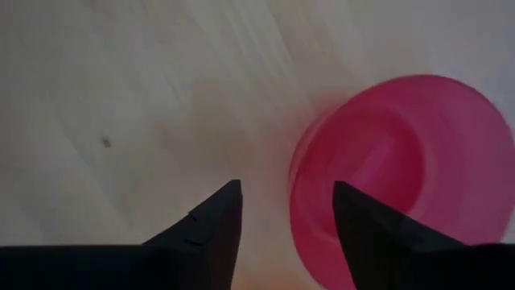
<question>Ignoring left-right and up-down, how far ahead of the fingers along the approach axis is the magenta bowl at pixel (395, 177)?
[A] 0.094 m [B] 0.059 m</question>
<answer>[B] 0.059 m</answer>
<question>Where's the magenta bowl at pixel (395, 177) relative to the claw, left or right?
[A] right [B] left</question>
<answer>[A] right</answer>
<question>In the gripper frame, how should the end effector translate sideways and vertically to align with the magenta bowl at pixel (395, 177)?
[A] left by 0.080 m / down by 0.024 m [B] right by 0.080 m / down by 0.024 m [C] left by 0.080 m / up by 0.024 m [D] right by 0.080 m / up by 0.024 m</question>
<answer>[B] right by 0.080 m / down by 0.024 m</answer>
